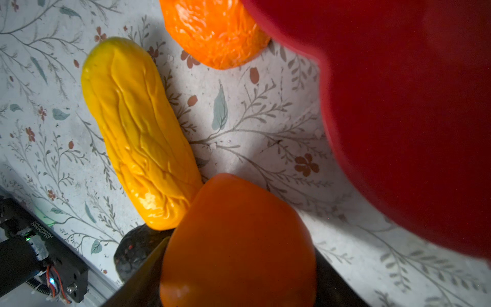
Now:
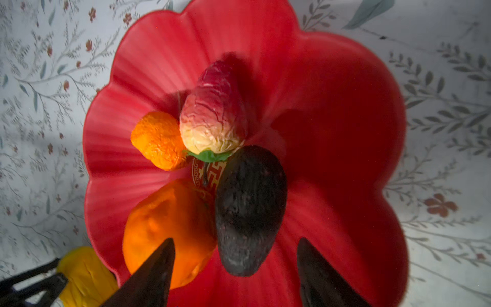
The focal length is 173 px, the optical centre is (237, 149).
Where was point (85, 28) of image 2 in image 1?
out of view
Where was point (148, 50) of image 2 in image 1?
out of view
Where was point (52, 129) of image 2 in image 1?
out of view
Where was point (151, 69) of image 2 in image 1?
out of view
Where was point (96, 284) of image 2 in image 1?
[157, 116]
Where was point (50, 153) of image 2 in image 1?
out of view
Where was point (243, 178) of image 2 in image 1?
moved
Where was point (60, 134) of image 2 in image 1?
out of view
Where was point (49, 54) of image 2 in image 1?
out of view
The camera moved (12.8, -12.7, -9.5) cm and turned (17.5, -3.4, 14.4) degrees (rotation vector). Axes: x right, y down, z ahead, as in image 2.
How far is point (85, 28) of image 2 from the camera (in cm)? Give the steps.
Same point in image 1: out of view, so can't triangulate
Estimated depth ≈ 24.7 cm
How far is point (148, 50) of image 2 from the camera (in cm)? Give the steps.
Same point in image 1: out of view, so can't triangulate
Estimated depth ≈ 14.8 cm
